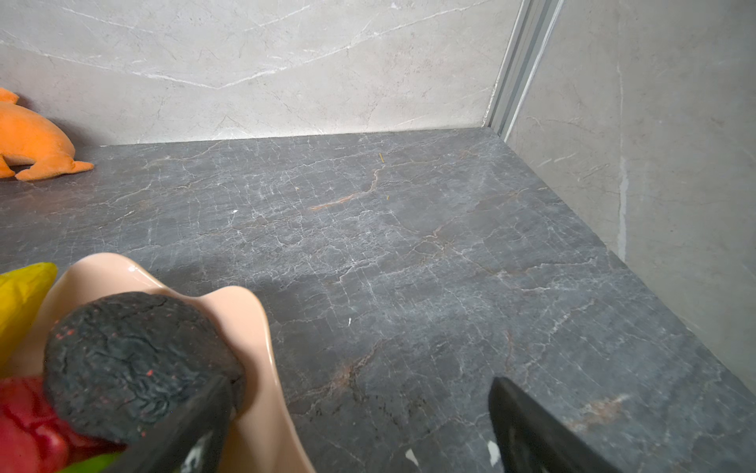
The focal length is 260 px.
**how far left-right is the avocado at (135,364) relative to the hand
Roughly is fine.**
9 centimetres left

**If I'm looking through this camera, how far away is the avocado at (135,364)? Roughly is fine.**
Roughly 10 centimetres

